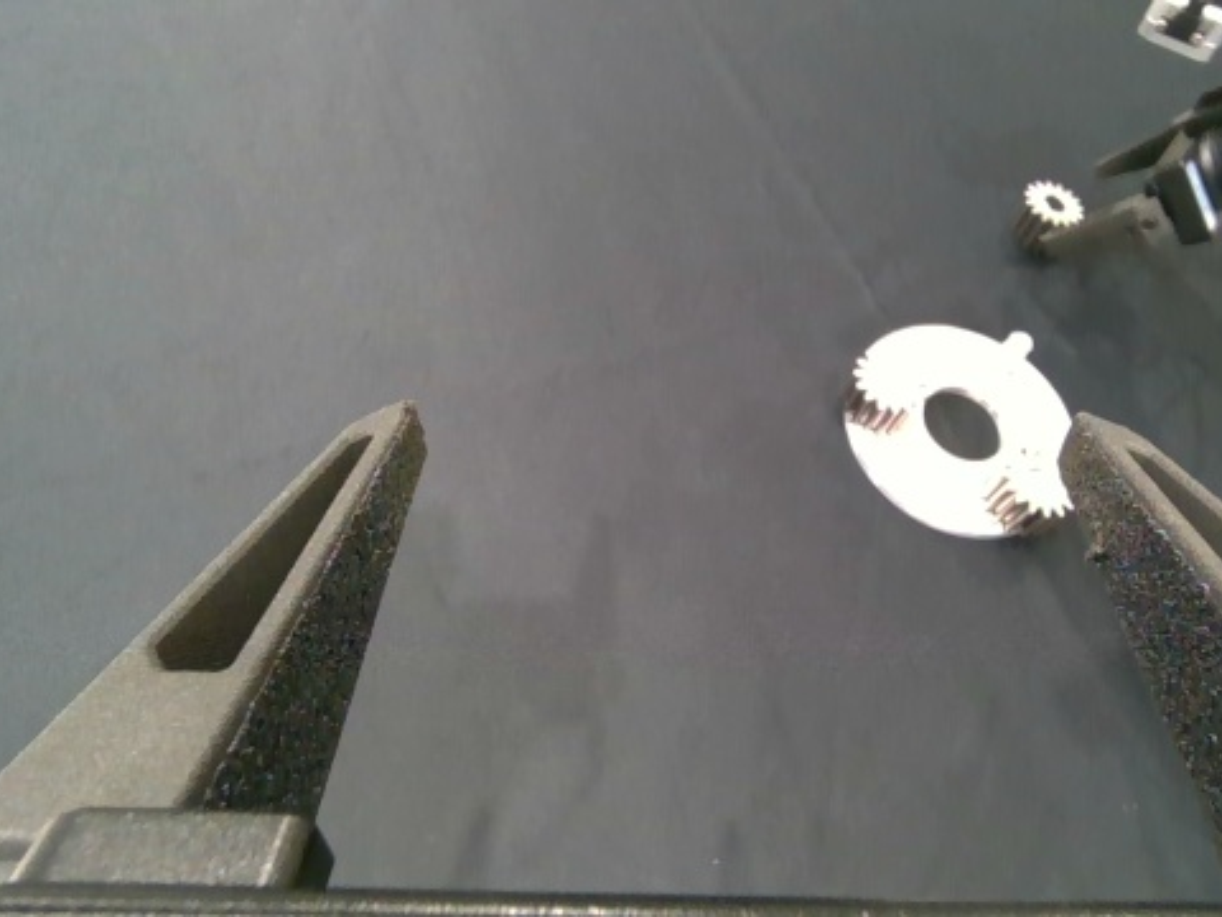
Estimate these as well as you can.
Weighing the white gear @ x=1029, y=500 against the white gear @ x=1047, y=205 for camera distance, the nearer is the white gear @ x=1029, y=500.
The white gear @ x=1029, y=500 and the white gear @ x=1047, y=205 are twenty-four centimetres apart.
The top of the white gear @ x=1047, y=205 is three centimetres above the table.
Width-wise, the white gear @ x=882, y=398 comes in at four centimetres.
